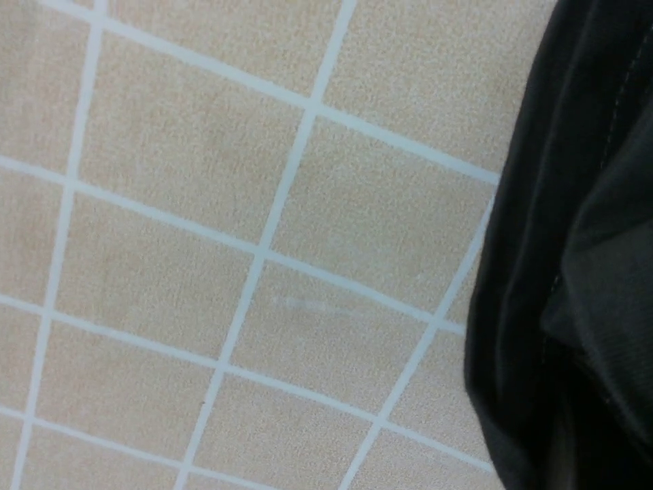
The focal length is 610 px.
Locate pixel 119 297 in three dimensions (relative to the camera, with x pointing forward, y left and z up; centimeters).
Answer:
(18.5, 6.1, -1.5)

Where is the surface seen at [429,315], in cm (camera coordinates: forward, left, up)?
(17.8, -3.0, -2.1)

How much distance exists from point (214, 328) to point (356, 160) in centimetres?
6.0

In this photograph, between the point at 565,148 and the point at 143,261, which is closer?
the point at 565,148

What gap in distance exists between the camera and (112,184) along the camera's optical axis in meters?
0.169

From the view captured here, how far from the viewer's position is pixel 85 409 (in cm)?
20.9

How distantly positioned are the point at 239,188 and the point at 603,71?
0.304 ft

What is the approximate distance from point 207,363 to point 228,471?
4.8cm

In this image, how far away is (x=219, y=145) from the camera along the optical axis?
16.1 cm

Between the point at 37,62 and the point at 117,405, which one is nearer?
the point at 37,62

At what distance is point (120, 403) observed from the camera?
8.06 inches

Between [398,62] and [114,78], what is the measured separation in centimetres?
7.0

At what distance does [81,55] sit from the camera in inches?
6.04

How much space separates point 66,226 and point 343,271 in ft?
0.256

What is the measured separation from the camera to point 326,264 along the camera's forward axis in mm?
174

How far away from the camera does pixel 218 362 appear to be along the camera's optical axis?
6.96 inches

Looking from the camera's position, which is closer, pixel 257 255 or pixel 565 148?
pixel 565 148

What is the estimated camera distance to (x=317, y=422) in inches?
7.28

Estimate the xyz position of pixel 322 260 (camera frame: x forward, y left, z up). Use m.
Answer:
(0.174, 0.001, -0.004)

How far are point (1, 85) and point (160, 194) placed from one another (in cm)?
4.5

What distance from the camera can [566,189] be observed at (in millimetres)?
132
